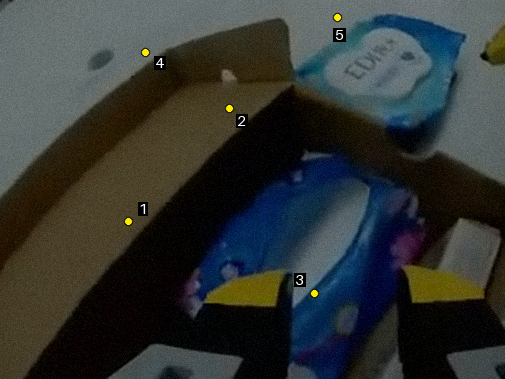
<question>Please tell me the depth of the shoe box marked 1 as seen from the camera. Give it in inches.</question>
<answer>Roughly 6 inches.</answer>
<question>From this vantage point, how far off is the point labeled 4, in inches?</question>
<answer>Roughly 15 inches.</answer>
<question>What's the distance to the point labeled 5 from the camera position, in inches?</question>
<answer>Roughly 14 inches.</answer>
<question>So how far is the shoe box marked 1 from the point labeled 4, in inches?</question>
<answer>Roughly 11 inches.</answer>
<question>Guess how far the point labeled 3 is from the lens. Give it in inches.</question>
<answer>Roughly 6 inches.</answer>
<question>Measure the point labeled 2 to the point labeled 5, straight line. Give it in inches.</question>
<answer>Roughly 10 inches.</answer>
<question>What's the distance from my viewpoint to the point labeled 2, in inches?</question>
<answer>Roughly 8 inches.</answer>
